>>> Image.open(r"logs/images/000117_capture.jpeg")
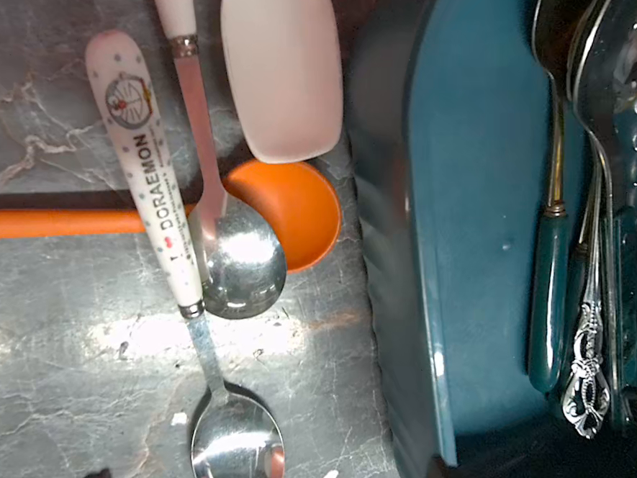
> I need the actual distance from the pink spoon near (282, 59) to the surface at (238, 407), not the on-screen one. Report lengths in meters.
about 0.12 m
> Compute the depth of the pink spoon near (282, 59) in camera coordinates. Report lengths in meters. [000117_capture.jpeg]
about 0.15 m
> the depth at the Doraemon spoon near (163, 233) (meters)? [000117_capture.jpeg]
about 0.14 m
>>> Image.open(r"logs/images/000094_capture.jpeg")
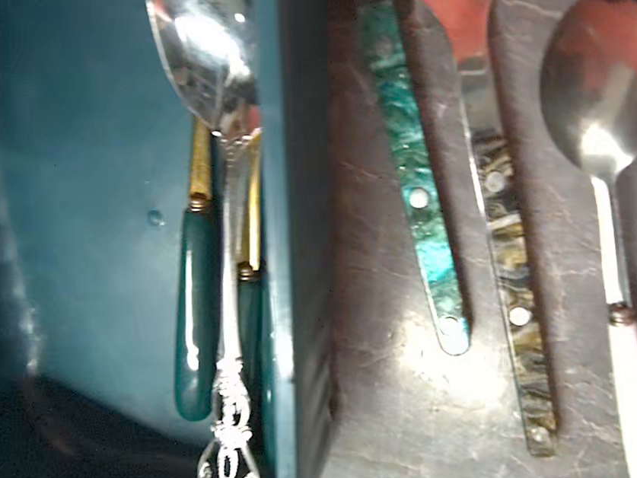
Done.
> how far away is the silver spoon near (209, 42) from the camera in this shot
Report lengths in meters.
about 0.16 m
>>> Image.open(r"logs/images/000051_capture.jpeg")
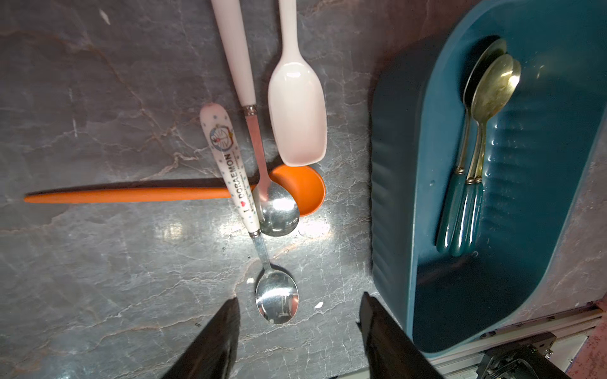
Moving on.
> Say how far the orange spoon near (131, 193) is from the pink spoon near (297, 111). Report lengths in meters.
about 0.11 m
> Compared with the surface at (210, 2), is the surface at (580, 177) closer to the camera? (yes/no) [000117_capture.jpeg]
no
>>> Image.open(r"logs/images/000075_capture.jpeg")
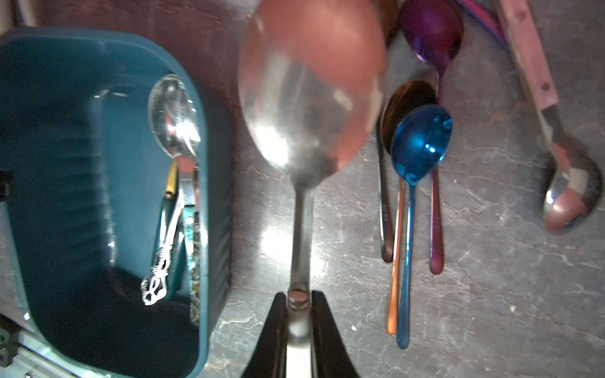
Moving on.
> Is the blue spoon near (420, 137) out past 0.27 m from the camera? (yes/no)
no
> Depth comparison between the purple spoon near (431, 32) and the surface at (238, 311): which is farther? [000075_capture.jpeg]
the surface at (238, 311)
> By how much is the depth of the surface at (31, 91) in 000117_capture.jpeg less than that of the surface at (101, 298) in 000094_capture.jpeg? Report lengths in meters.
0.10 m
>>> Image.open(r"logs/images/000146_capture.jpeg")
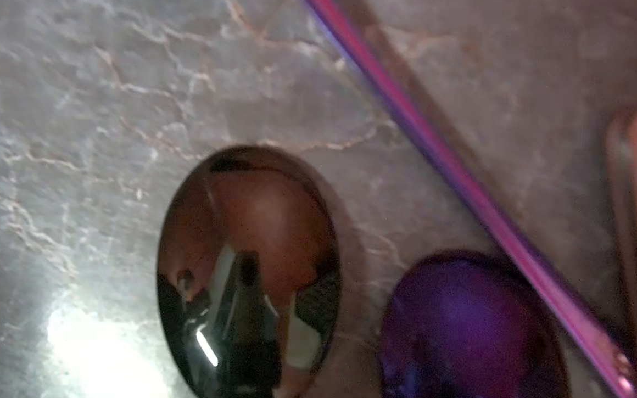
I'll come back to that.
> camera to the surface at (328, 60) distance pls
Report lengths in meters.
about 0.08 m
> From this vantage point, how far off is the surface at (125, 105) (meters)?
about 0.08 m
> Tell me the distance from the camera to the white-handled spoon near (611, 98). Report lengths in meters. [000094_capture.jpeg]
about 0.13 m
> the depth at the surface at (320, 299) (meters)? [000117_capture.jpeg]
about 0.20 m
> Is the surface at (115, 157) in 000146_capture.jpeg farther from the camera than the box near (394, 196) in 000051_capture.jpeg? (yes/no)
no
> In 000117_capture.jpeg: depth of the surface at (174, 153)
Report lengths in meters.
about 0.16 m
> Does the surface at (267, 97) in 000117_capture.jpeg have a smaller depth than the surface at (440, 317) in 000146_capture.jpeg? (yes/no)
no
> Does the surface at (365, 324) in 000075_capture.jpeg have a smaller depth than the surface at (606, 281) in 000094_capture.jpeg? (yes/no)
no
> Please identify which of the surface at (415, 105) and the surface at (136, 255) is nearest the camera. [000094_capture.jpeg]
the surface at (415, 105)
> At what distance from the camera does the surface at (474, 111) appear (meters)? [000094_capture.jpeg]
about 0.16 m
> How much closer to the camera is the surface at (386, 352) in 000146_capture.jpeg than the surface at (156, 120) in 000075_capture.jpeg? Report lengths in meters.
0.08 m
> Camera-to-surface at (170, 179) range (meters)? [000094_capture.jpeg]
about 0.21 m
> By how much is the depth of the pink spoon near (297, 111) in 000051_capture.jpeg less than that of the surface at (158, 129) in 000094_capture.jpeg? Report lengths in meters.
0.07 m
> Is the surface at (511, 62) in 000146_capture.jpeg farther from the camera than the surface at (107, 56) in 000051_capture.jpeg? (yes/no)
no
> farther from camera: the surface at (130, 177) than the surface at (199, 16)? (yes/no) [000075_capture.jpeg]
yes
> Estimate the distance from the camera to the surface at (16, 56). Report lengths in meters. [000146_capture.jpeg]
about 0.07 m
